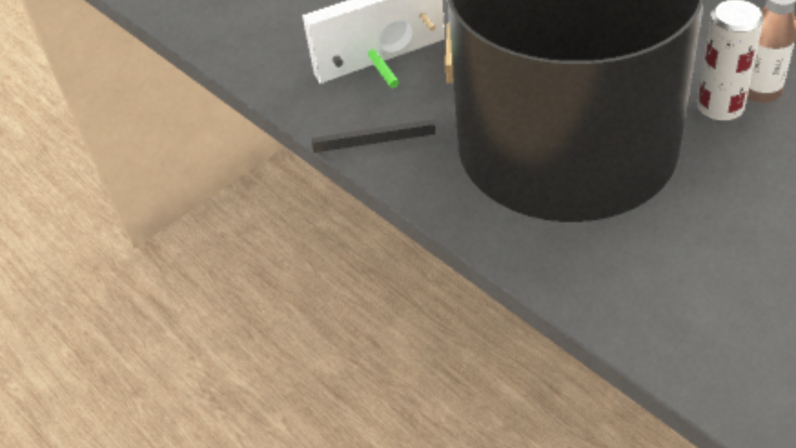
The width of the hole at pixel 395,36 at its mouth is 4.5 cm.
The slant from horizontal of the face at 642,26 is 90°.
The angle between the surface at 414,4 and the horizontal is 89°.
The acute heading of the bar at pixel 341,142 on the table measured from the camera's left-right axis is 7°.
